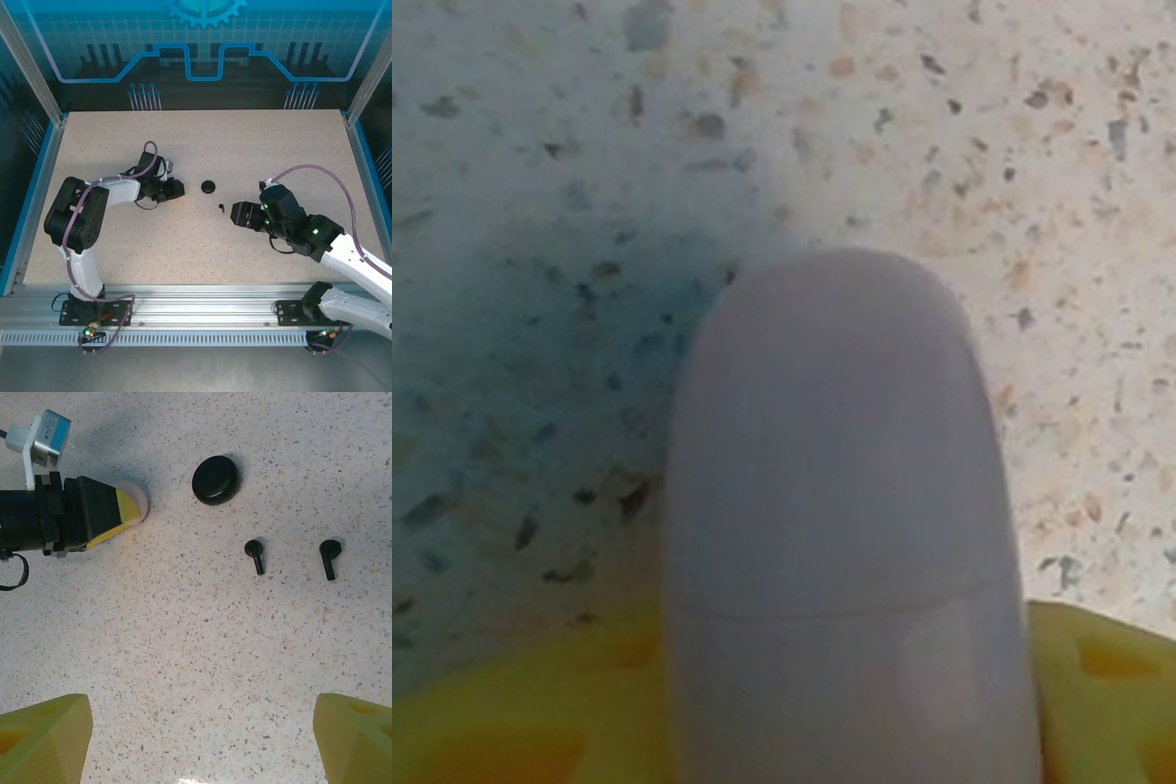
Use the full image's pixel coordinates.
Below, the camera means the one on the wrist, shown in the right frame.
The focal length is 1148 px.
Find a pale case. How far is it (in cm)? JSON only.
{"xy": [848, 561], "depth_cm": 5.8}
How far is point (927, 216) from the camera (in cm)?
11.0
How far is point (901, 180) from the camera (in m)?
0.108
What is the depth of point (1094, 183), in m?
0.122
